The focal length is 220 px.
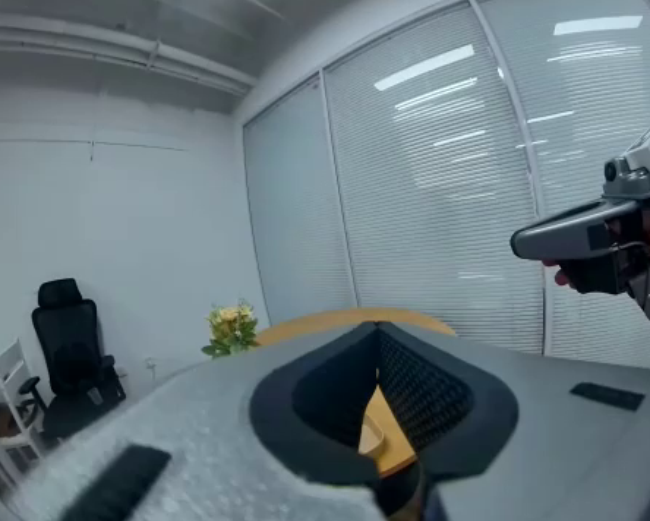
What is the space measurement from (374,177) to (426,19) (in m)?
1.05

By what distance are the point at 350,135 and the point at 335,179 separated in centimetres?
29.9

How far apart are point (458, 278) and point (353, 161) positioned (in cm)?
92.0

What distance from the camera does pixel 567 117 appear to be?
46.1 cm

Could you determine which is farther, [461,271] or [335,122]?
[335,122]

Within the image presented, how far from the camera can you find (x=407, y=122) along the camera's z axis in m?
0.97

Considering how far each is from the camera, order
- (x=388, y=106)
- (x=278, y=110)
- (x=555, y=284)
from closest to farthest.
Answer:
(x=555, y=284) → (x=388, y=106) → (x=278, y=110)

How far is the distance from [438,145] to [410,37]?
2.403ft

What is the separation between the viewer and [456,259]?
3.257ft

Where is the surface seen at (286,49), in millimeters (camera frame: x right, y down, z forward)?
(-453, -1826, 1441)

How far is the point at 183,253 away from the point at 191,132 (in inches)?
45.50

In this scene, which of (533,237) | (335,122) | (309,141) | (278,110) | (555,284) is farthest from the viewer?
(278,110)

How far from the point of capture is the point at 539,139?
58.3 centimetres

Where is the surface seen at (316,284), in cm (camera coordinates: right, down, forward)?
(-6.1, 18.2, 169.5)

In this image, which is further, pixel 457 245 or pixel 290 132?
pixel 290 132

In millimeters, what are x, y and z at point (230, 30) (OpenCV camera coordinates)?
(-1066, -2108, 1410)

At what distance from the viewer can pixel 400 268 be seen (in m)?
1.21

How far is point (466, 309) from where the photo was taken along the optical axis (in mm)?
1014

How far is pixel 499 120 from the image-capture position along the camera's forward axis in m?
0.68

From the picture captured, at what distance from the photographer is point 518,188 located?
0.71m

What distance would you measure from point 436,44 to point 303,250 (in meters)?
1.64

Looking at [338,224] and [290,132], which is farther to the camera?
[290,132]

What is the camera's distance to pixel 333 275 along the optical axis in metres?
1.57
